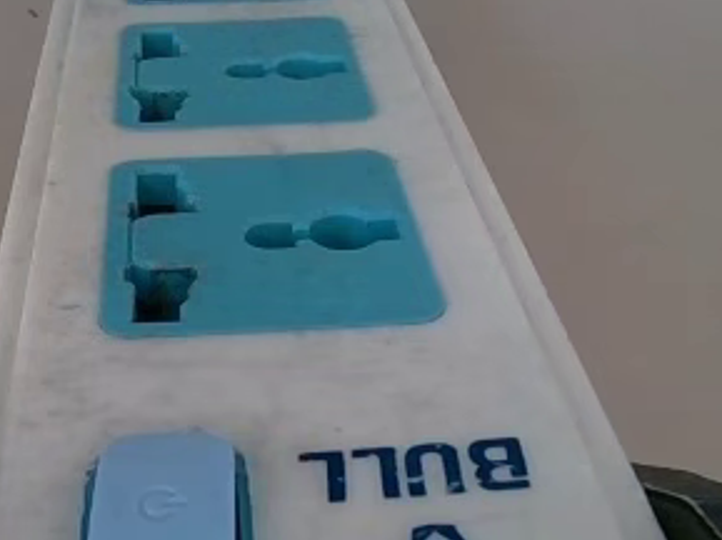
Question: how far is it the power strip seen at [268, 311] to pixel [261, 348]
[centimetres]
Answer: Somewhere around 0.6 centimetres.

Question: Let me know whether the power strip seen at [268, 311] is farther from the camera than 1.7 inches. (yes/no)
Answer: Yes

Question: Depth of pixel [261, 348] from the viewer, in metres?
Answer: The depth is 0.089 metres.

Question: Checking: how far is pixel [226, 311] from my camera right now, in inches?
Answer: It's roughly 3.6 inches from the lens.

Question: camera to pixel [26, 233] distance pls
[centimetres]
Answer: Close to 10.3 centimetres.

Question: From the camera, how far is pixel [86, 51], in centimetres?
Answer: Estimated at 13.9 centimetres.

